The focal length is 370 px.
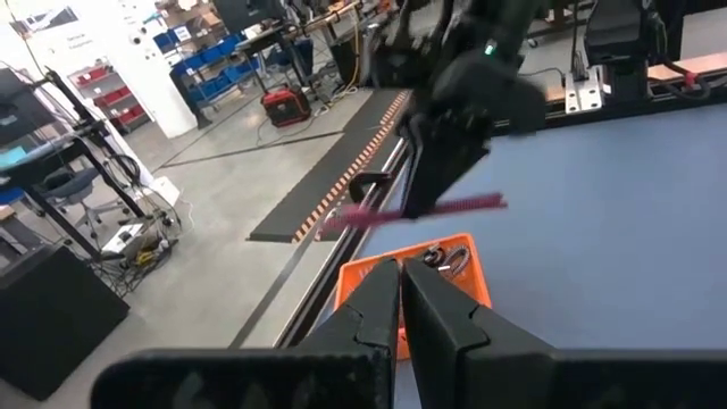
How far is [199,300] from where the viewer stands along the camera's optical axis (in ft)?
7.244

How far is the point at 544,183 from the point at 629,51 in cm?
21.2

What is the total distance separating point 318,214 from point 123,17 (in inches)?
164.42

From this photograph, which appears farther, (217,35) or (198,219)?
(217,35)

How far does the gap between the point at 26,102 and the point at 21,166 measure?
1.485 feet

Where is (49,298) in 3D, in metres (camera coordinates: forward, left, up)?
(2.002, 1.746, -0.496)

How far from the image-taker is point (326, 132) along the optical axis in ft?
12.169

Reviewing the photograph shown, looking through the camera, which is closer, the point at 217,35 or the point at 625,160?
the point at 625,160

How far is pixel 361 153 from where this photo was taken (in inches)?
116.46

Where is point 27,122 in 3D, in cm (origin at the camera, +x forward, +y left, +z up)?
(254.0, 236.5, 59.9)

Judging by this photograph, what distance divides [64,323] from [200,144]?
3437 mm

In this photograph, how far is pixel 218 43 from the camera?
4936 millimetres

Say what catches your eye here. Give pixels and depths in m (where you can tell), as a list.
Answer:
- pink cable [477, 205]
- tray [468, 252]: 0.402 m

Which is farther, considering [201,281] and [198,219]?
[198,219]

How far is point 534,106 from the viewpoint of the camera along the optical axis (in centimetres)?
21.0

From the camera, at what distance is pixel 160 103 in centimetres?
496.2

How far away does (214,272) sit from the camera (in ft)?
7.883

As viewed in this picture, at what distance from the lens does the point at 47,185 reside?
3.018 meters
